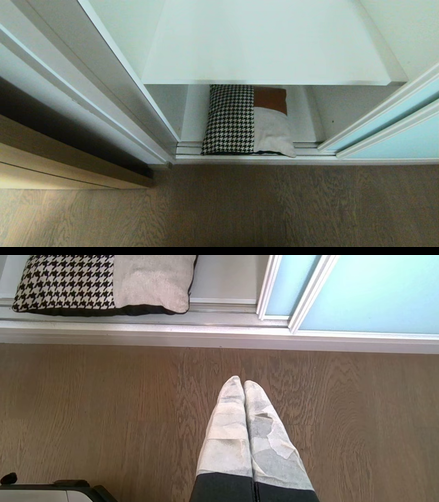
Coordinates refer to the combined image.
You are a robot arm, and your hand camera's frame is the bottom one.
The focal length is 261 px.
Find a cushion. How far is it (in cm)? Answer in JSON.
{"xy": [103, 282], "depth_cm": 62.3}
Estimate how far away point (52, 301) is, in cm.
63.9
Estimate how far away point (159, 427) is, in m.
0.735
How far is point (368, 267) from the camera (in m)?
0.493
